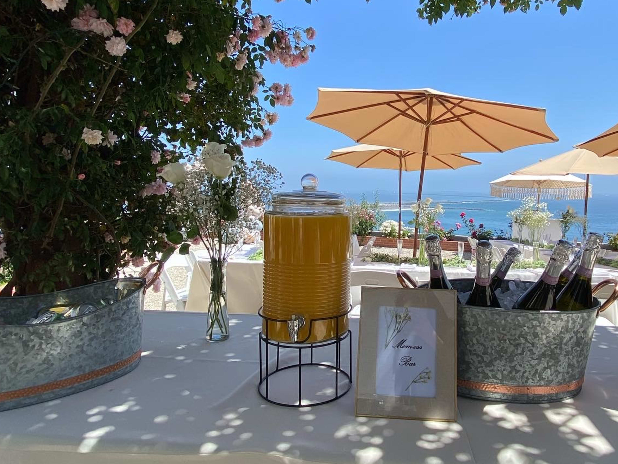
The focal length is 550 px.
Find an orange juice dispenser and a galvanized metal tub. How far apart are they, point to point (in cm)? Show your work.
Orange juice dispenser: pixel (305, 265), depth ≈ 120.3 cm
Galvanized metal tub: pixel (521, 351), depth ≈ 119.4 cm
Difference across the image ≈ 51.0 cm
Depth difference = 120.3 - 119.4 = 0.9 cm
Distance = √(difference across the image² + depth difference²) = √(51.0² + 0.9²) = 51.0 cm
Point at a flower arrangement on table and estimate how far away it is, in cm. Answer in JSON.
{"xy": [214, 217], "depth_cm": 152.6}
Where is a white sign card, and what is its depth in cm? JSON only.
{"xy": [406, 353], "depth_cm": 118.8}
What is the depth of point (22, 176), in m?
1.186
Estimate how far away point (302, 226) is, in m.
1.205
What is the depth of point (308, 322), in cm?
119.8
